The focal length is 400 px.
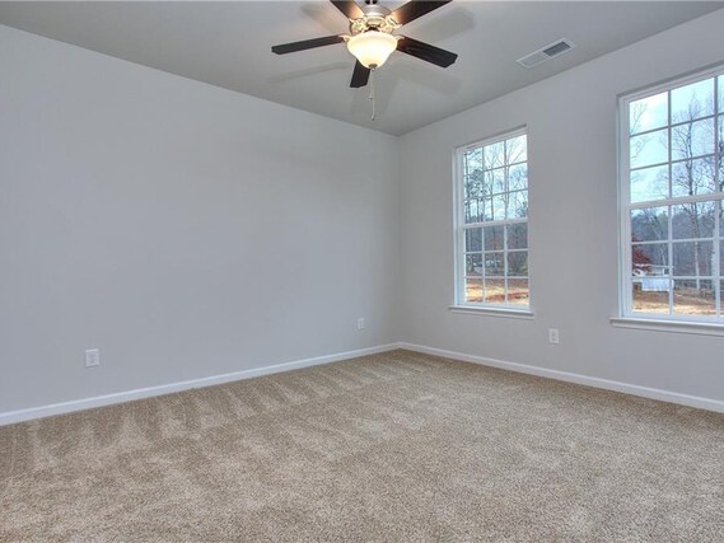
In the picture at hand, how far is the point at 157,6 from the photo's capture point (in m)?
2.56

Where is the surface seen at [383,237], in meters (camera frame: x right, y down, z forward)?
(0.27, -0.42, 4.91)

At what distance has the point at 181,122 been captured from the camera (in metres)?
3.45

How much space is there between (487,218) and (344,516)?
3297 millimetres

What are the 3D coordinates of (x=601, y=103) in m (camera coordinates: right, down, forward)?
(1.94, -1.36, 3.21)

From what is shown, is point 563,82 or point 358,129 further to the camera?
point 358,129

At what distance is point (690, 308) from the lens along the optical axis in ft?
9.35

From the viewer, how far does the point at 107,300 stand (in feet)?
10.2

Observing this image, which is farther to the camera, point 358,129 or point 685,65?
point 358,129

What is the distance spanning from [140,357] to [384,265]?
275 cm

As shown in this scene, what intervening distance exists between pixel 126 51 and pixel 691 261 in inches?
175

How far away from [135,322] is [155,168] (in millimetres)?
1255

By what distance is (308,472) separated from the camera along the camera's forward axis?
201 cm

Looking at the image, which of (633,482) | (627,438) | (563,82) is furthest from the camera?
(563,82)

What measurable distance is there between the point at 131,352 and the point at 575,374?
12.0ft

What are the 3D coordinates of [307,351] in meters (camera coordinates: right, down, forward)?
(-0.57, 0.84, 4.22)

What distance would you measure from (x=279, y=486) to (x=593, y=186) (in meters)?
3.18

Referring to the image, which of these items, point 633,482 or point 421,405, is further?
point 421,405

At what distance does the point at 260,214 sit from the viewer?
12.8ft

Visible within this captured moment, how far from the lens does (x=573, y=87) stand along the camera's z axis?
337 cm

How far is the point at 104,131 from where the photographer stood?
123 inches

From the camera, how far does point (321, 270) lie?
434 cm

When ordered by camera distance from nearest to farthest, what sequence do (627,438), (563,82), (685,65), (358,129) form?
(627,438)
(685,65)
(563,82)
(358,129)
